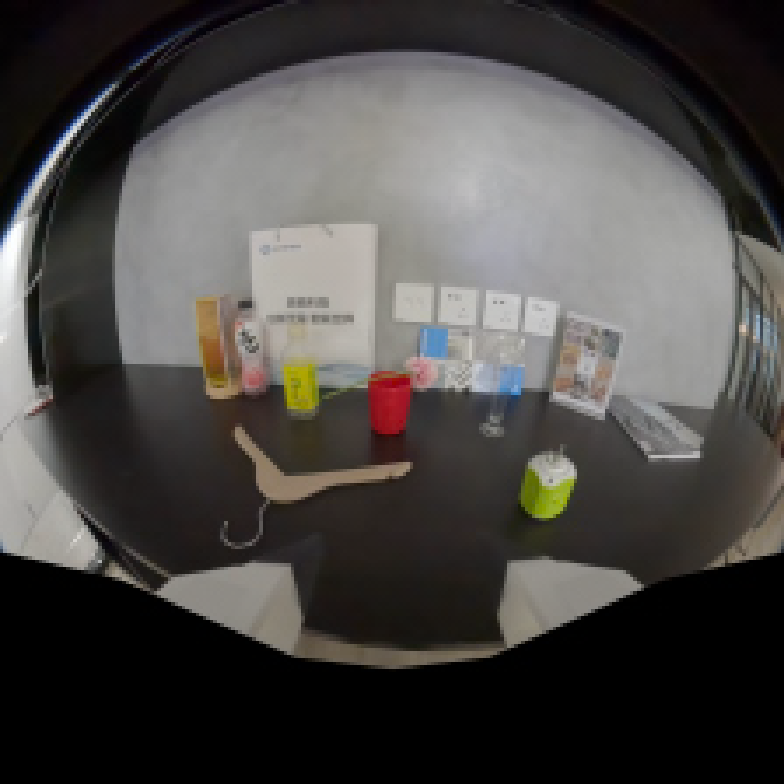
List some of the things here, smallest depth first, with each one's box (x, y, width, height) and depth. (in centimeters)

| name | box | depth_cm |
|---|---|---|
| green container | [518, 448, 60, 74] | 31.0 |
| wooden clothes hanger | [220, 427, 193, 123] | 37.5 |
| red cup | [368, 371, 42, 63] | 46.8 |
| yellow drink bottle | [280, 322, 38, 98] | 50.2 |
| clear glass | [480, 332, 45, 106] | 51.3 |
| pink flower | [402, 357, 36, 35] | 51.7 |
| orange box | [196, 294, 42, 98] | 53.9 |
| pink bottle | [234, 301, 36, 95] | 54.8 |
| magazine | [550, 312, 73, 108] | 57.6 |
| white wall socket | [525, 298, 35, 38] | 63.4 |
| white wall socket | [483, 290, 39, 42] | 64.3 |
| white wall socket | [438, 287, 42, 39] | 64.9 |
| white wall socket | [392, 284, 42, 42] | 65.5 |

